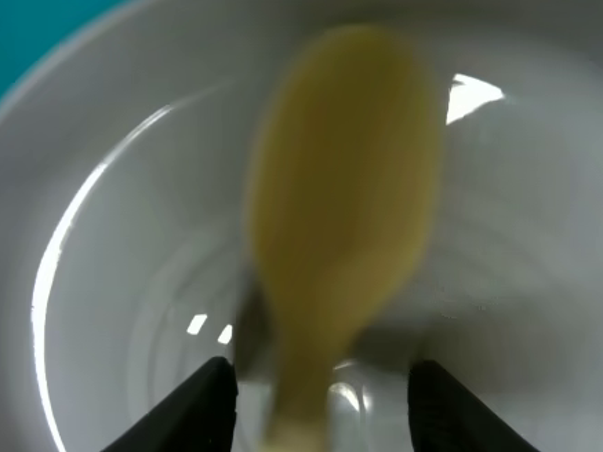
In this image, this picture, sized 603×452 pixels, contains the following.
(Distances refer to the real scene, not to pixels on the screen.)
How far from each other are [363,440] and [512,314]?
44 millimetres

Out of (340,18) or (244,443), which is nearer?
(340,18)

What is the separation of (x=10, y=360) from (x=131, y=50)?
2.98 inches

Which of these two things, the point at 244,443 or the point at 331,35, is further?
the point at 244,443

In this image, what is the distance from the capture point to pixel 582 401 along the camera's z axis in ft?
0.32

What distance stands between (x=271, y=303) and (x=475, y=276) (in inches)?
1.72

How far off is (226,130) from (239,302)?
3.7 cm

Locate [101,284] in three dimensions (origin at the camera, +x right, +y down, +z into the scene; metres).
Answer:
(-0.046, 0.013, 0.104)

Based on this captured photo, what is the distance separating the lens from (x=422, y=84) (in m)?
0.09

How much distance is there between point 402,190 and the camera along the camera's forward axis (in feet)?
0.29

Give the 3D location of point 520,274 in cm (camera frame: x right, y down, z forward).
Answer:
(4.6, 1.0, 9.2)

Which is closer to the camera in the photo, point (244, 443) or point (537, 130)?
point (537, 130)

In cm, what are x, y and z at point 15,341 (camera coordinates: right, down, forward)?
(-6.5, 2.6, 10.5)

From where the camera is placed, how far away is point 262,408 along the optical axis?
0.10 meters

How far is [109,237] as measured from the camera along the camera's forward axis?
0.331 ft

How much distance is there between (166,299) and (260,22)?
62 millimetres

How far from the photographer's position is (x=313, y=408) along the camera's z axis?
10.1 centimetres

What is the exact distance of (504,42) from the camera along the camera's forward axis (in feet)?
0.26

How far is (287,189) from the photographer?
89 mm

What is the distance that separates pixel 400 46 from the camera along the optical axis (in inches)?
3.28
